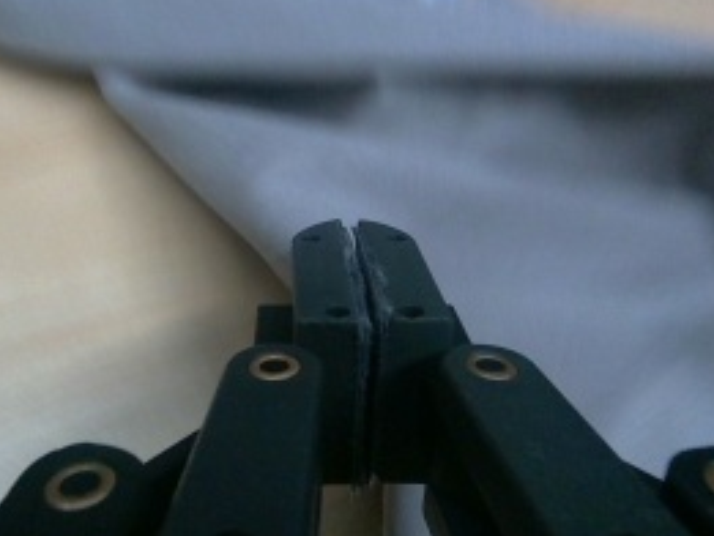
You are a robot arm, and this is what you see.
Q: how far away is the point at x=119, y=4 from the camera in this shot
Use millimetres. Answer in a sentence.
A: The estimated depth of the point at x=119, y=4 from the camera is 203 mm.
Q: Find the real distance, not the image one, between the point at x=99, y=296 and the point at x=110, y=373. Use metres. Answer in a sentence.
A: The vector from the point at x=99, y=296 to the point at x=110, y=373 has a length of 0.02 m.
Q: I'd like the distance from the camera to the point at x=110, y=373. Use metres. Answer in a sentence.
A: In this image, the depth of the point at x=110, y=373 is roughly 0.14 m.
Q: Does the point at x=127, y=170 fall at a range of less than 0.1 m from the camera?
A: No
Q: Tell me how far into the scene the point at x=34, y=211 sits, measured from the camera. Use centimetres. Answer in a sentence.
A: The point at x=34, y=211 has a depth from the camera of 16 cm.
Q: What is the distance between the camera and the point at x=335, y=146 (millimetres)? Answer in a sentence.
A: The point at x=335, y=146 is at a depth of 185 mm.
